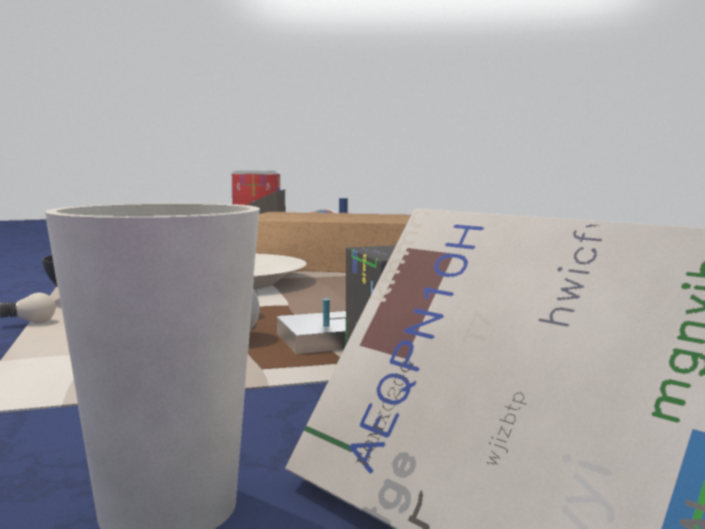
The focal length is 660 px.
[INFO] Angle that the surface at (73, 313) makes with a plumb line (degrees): 5 degrees
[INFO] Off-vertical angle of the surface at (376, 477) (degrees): 37 degrees
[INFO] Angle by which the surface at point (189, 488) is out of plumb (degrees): 6 degrees
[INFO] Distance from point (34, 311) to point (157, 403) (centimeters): 33.1 cm
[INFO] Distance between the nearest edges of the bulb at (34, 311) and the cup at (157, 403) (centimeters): 27.6 cm
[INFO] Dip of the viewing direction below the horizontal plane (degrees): 9 degrees
